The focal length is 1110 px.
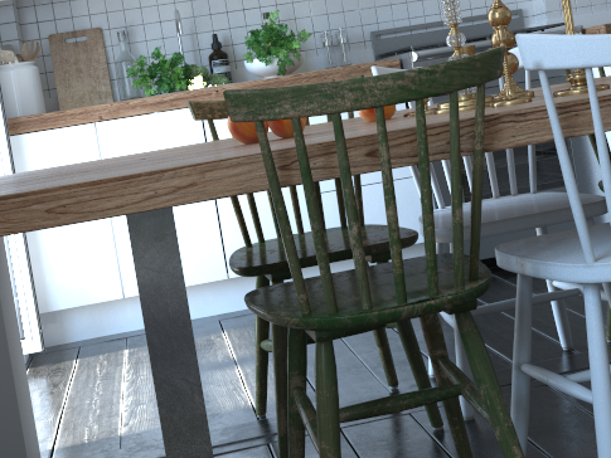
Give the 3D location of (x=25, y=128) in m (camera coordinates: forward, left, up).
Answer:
(4.13, 1.04, 0.37)

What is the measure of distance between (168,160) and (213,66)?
2486 millimetres

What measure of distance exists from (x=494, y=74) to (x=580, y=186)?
8.70 ft

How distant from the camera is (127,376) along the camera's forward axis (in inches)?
141

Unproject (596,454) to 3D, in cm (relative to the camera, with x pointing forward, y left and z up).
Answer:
(224, -58, -45)

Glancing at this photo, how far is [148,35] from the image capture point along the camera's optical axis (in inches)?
183

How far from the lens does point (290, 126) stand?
234 centimetres

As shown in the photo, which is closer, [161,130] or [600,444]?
[600,444]

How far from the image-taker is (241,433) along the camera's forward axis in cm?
277

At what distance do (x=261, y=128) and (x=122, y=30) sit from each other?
9.90 feet

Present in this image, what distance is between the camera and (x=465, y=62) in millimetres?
1742

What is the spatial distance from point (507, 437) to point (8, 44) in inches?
121

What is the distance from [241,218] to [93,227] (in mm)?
1550

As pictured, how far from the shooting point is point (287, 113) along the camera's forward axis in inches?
67.0

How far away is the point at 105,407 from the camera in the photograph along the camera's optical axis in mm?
3257

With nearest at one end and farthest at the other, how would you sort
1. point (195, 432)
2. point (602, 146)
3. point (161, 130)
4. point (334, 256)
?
point (602, 146) < point (195, 432) < point (334, 256) < point (161, 130)

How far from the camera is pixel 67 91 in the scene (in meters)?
4.60

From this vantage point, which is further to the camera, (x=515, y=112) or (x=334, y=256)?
(x=334, y=256)

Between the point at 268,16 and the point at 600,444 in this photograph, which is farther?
the point at 268,16

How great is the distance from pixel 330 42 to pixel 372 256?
235cm

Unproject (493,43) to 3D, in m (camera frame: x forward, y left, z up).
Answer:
(2.44, -0.42, 0.41)

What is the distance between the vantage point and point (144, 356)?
12.6 ft

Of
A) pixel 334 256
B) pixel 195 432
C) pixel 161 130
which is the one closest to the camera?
pixel 195 432
